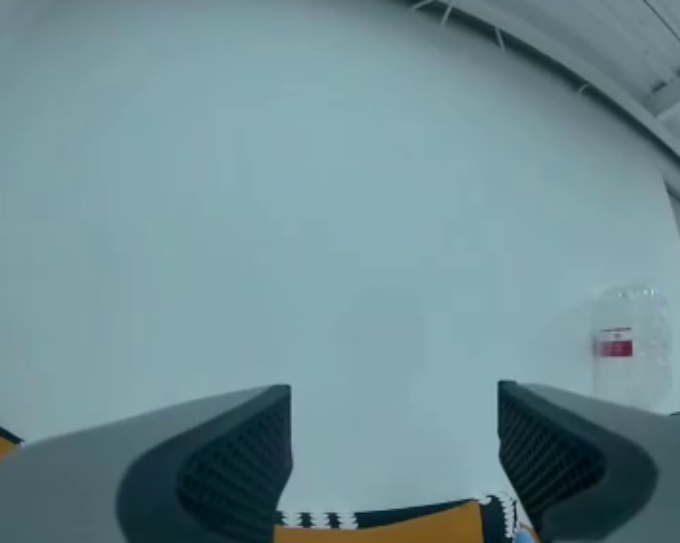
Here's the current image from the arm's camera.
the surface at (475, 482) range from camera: 668 millimetres.
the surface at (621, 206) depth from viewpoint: 1049 millimetres.
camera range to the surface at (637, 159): 1220 millimetres.
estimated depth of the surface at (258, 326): 700 millimetres.
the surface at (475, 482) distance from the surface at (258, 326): 741 millimetres.
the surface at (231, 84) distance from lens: 844 millimetres.
